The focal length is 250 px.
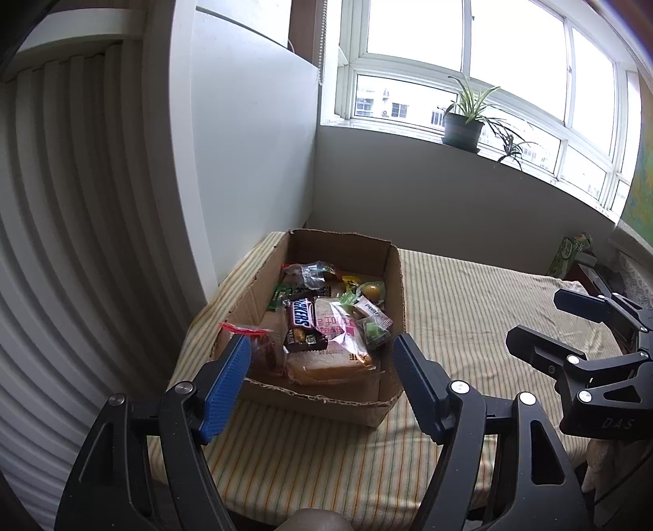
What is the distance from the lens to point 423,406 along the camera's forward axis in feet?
0.237

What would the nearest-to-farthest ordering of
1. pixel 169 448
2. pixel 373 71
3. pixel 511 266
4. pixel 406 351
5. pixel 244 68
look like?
pixel 169 448 < pixel 406 351 < pixel 244 68 < pixel 511 266 < pixel 373 71

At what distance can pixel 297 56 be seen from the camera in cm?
42.6

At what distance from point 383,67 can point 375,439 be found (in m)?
1.640

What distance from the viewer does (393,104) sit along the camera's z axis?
1255mm

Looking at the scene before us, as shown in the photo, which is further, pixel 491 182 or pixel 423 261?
pixel 491 182

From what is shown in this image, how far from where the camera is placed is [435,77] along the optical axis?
1.041m

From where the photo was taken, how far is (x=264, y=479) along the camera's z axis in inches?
6.23

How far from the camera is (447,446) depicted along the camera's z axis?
50 millimetres

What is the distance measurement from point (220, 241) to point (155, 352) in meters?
0.243

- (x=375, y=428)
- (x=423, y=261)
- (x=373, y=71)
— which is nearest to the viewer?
(x=375, y=428)

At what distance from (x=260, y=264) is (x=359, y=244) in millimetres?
163

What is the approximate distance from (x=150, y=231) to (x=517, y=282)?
0.643m

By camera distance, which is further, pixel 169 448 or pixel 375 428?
pixel 375 428

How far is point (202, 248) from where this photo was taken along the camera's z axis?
0.278 m

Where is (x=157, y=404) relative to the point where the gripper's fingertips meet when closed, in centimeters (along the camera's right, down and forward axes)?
(-5.7, 1.2, -6.6)

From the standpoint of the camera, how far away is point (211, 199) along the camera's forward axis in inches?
11.24

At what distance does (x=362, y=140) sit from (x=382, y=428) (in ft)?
2.571

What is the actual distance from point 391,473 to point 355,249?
1.013ft

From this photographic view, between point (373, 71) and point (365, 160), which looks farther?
point (373, 71)

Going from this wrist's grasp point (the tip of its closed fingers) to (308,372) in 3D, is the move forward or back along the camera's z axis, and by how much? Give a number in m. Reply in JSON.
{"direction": "forward", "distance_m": 0.086}

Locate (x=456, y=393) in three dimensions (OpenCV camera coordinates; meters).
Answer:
(0.044, 0.040, 0.067)

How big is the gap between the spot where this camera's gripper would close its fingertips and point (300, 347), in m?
0.093

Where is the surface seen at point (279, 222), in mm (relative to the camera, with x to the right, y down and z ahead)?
(-100, -113, 576)

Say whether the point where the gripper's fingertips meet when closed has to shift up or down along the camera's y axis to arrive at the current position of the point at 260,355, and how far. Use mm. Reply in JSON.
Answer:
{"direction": "down", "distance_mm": 43}

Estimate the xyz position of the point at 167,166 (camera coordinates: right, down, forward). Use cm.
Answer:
(-15.0, -10.2, 19.4)

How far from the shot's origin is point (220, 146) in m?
0.274
